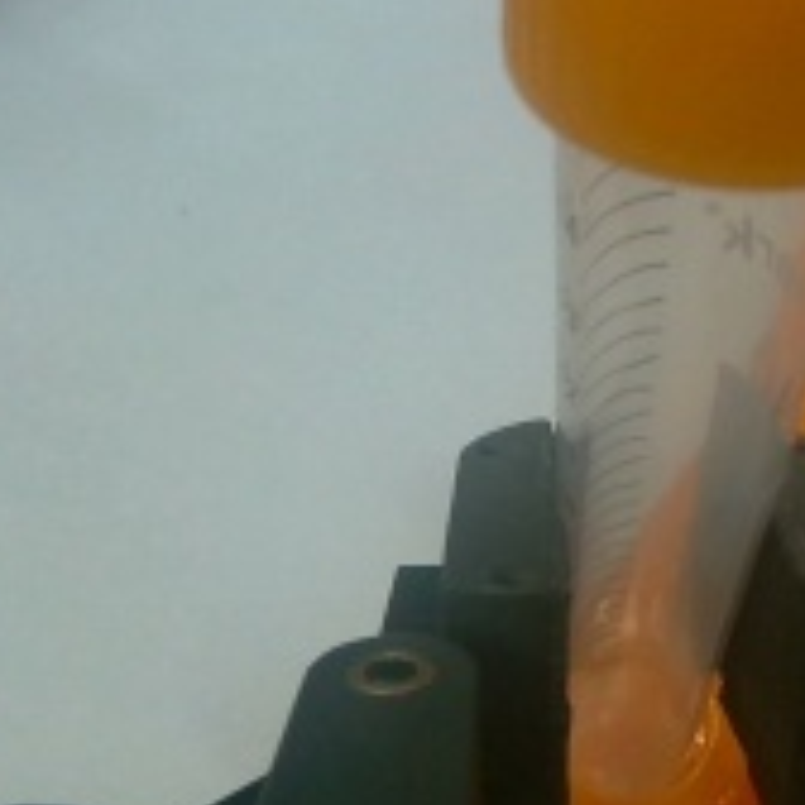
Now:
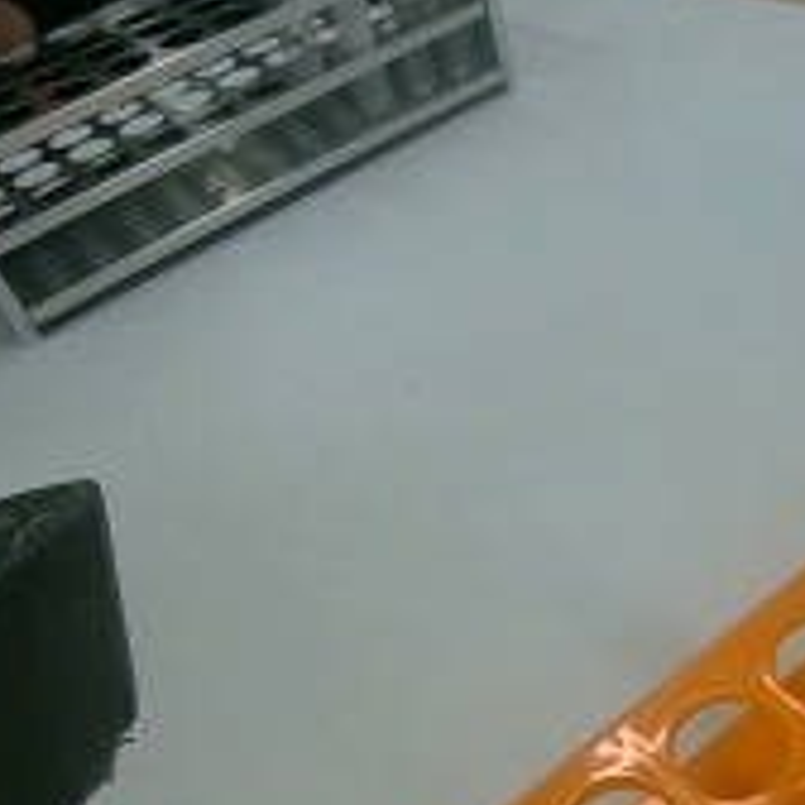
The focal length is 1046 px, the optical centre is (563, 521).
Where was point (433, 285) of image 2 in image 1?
[199, 71]
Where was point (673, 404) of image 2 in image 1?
[512, 221]
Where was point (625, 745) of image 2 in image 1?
hidden
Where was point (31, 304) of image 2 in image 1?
out of view
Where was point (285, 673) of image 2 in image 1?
[47, 602]
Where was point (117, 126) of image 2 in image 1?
out of view
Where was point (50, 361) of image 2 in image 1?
out of view
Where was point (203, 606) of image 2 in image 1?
out of view
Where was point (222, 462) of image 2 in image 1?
out of view
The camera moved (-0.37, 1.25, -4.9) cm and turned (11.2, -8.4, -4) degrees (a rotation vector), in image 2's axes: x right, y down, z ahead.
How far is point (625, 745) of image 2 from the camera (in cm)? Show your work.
In image 1: hidden, so can't triangulate
Estimated depth ≈ 16.5 cm
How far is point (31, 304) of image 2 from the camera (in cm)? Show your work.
In image 1: out of view, so can't triangulate
Estimated depth ≈ 39.6 cm
